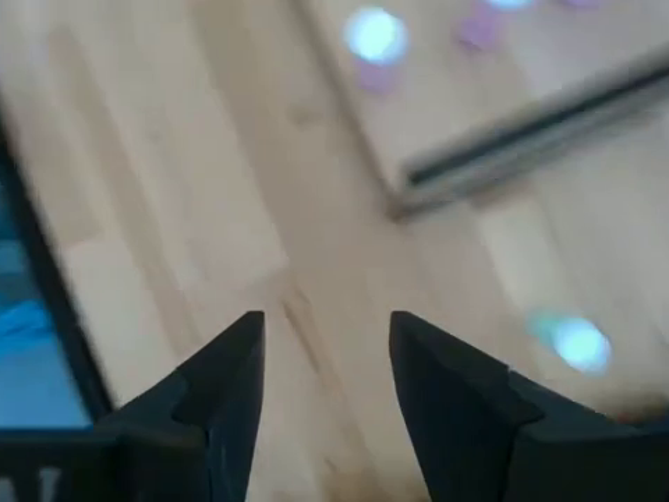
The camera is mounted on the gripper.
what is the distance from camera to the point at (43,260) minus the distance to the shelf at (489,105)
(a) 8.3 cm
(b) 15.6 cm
(a) 8.3 cm

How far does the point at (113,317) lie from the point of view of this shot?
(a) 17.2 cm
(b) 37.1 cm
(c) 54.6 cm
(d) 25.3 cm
(b) 37.1 cm

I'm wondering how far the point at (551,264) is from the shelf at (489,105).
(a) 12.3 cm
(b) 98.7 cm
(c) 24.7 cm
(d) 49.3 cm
(a) 12.3 cm

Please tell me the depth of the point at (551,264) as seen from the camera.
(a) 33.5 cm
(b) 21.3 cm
(a) 33.5 cm

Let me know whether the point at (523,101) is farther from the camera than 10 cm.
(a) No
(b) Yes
(b) Yes

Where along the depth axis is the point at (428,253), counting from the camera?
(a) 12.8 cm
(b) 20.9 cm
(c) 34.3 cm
(c) 34.3 cm

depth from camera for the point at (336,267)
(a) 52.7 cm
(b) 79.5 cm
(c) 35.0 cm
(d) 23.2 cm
(c) 35.0 cm

